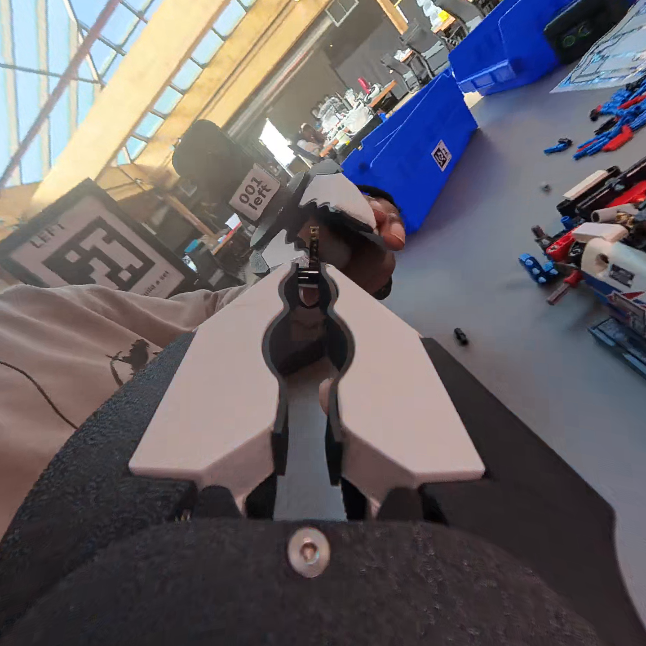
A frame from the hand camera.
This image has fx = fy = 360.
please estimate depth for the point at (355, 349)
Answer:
Approximately 9.2 centimeters.
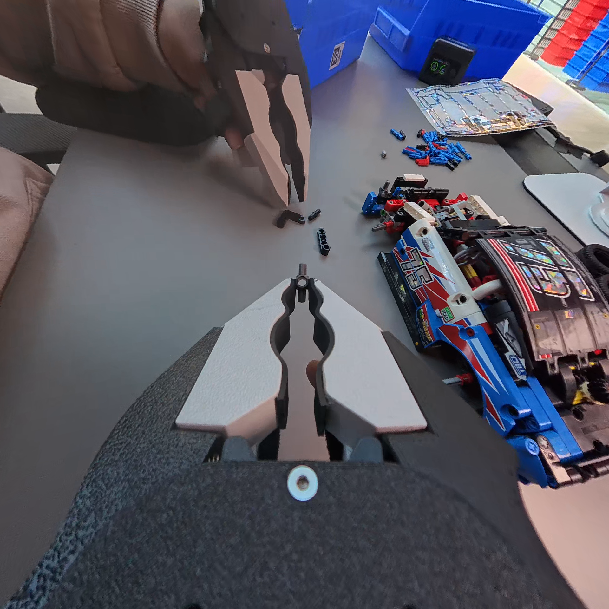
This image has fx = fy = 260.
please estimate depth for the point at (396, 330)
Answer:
Approximately 20.8 centimeters.
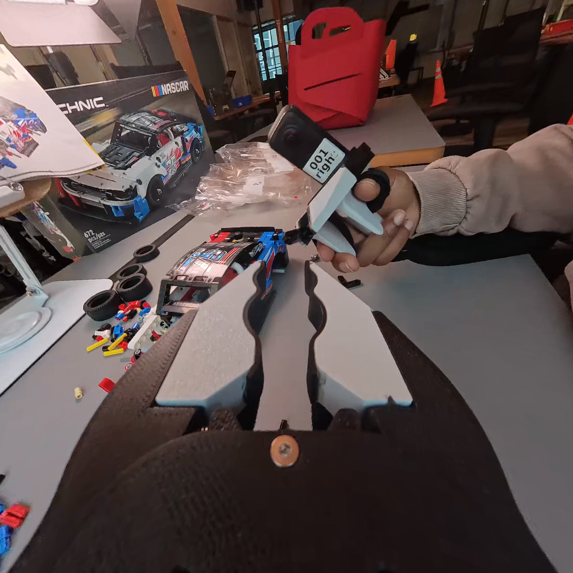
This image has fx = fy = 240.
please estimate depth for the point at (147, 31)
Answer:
Approximately 405.2 centimeters.
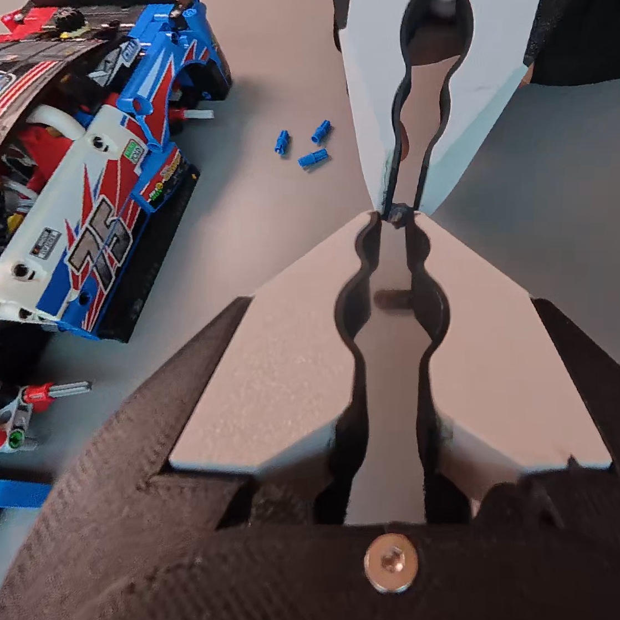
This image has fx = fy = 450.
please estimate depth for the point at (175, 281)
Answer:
Approximately 22.6 centimeters.
